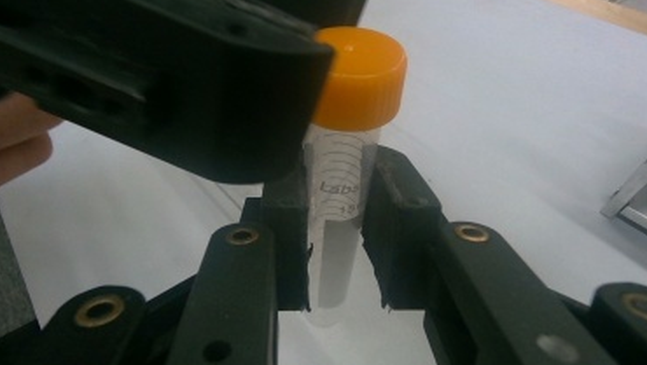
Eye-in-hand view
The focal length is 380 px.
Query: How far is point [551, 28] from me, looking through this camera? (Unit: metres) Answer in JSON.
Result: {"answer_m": 0.358}
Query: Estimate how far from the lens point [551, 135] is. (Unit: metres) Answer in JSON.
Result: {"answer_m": 0.263}
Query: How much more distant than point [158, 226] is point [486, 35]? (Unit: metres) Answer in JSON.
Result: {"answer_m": 0.140}
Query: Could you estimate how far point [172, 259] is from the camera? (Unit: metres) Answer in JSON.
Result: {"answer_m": 0.196}
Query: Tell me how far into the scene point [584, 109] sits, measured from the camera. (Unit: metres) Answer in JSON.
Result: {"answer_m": 0.283}
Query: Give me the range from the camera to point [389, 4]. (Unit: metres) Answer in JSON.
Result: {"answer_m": 0.386}
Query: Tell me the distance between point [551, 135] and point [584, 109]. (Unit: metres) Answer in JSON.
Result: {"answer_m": 0.045}
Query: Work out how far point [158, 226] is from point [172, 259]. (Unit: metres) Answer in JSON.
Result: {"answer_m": 0.025}
